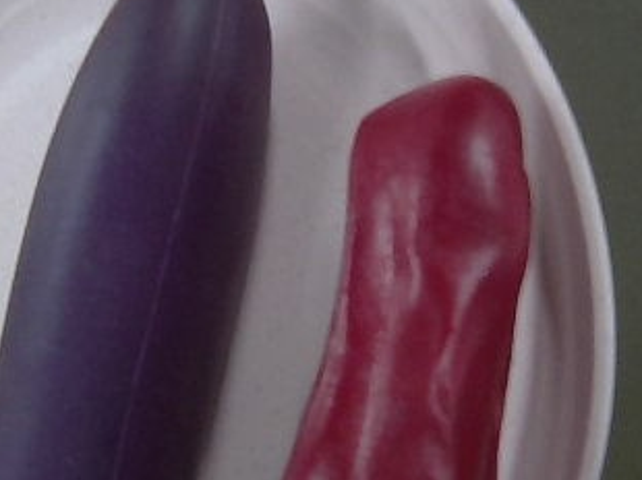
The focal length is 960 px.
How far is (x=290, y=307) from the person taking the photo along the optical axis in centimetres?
19.7

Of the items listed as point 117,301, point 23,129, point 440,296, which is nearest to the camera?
point 440,296

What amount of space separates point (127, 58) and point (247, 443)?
8.4 centimetres

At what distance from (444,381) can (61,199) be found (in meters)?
0.08

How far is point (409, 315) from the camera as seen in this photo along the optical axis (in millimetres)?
140

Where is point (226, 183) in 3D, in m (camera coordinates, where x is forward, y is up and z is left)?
(0.176, 0.010, 0.017)

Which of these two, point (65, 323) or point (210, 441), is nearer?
point (65, 323)

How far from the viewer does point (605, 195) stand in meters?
0.18

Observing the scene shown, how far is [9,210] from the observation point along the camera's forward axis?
22.3cm

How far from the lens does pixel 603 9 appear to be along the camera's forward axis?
17.6 centimetres

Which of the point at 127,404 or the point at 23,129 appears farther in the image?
the point at 23,129

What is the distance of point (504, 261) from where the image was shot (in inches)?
5.54

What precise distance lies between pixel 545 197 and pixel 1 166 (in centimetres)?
12.8

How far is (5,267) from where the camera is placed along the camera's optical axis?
22.4 centimetres

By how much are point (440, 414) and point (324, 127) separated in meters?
0.07

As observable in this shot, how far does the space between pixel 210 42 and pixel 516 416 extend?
86 millimetres

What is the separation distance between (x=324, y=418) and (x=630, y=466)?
68 millimetres

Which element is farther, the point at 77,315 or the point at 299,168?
the point at 299,168

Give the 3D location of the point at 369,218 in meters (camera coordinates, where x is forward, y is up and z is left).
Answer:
(0.147, 0.003, -0.007)

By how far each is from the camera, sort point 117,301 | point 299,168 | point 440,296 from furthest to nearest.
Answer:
point 299,168 → point 117,301 → point 440,296

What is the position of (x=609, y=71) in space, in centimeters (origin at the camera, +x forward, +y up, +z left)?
(17.6, 3.0, -5.2)

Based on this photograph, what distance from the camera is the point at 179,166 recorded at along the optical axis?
0.555ft

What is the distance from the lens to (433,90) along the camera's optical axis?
0.484 feet
